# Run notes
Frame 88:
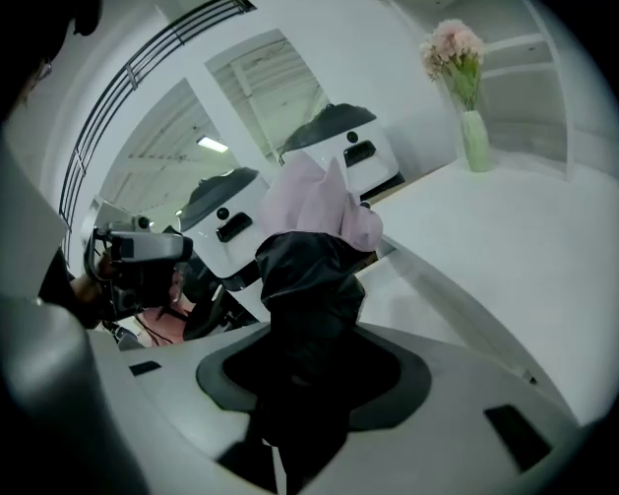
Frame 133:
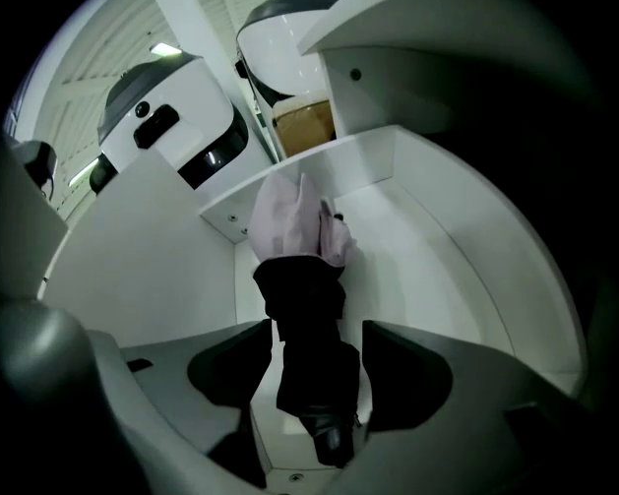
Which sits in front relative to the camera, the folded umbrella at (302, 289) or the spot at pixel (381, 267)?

folded umbrella at (302, 289)

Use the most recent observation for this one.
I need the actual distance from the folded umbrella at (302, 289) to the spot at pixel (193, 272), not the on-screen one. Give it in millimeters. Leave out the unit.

153

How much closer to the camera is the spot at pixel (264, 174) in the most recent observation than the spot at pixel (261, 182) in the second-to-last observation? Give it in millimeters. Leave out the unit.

481

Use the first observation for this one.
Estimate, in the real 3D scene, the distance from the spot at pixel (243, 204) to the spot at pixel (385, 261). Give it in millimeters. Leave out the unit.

600

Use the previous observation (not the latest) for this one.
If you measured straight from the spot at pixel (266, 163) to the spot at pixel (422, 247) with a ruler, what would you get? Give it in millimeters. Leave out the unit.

1263

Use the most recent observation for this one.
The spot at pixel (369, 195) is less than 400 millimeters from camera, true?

yes

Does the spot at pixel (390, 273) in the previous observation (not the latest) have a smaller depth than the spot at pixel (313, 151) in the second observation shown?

no

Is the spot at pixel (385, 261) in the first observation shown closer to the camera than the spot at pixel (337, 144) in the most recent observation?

no

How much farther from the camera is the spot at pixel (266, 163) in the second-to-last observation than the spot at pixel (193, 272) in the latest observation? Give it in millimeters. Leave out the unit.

935

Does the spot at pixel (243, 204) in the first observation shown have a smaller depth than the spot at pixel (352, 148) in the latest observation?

no

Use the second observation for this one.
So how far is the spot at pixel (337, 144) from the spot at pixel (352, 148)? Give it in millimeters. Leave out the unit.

24

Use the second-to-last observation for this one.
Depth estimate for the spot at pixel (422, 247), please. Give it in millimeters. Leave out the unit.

166

